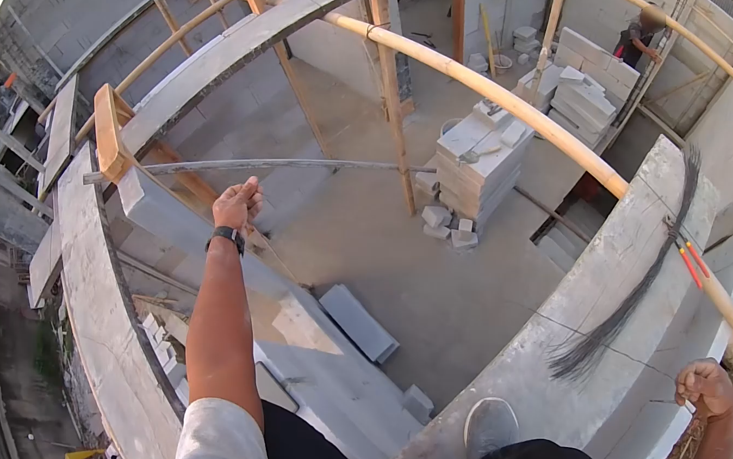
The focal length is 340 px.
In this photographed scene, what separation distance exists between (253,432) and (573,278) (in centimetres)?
70.3

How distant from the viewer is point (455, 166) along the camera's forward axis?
6.734 ft

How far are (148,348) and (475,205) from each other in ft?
6.94

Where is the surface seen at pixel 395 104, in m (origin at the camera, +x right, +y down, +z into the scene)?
(0.138, -0.651, 1.660)

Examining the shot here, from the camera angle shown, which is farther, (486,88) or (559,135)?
(486,88)

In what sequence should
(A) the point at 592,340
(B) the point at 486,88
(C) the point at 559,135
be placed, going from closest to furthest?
(A) the point at 592,340
(C) the point at 559,135
(B) the point at 486,88

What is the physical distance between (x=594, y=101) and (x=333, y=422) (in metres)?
3.09

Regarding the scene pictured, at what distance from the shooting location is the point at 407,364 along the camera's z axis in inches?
87.66

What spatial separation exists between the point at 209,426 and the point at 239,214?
14.73 inches

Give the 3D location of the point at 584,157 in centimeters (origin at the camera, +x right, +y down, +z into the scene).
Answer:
(63.3, -22.6, 82.2)

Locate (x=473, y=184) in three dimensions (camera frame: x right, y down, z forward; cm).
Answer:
(66.9, -28.8, 202.8)

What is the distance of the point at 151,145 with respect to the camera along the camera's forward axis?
3.923 feet

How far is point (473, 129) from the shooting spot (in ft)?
6.69

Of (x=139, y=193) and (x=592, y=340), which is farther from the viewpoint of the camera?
(x=139, y=193)

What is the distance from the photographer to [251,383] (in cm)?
36.5

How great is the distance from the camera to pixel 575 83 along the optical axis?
2421 mm

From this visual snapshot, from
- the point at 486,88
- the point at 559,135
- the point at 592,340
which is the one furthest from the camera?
the point at 486,88

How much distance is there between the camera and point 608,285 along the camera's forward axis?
62.1 centimetres

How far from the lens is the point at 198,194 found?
81.65 inches

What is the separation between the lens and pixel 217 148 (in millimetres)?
1985

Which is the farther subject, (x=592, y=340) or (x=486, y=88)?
(x=486, y=88)

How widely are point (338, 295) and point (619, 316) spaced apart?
74.11 inches

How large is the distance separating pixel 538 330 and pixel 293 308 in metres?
1.45
